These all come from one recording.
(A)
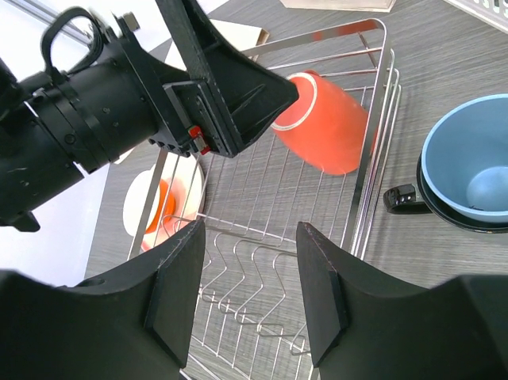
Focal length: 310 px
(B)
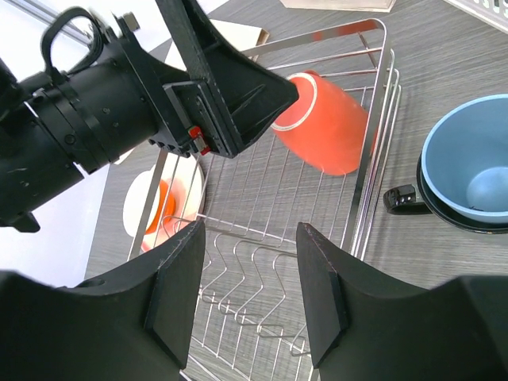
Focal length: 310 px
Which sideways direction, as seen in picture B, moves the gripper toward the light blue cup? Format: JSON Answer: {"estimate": "right"}
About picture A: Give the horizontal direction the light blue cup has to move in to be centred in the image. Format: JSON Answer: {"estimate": "left"}
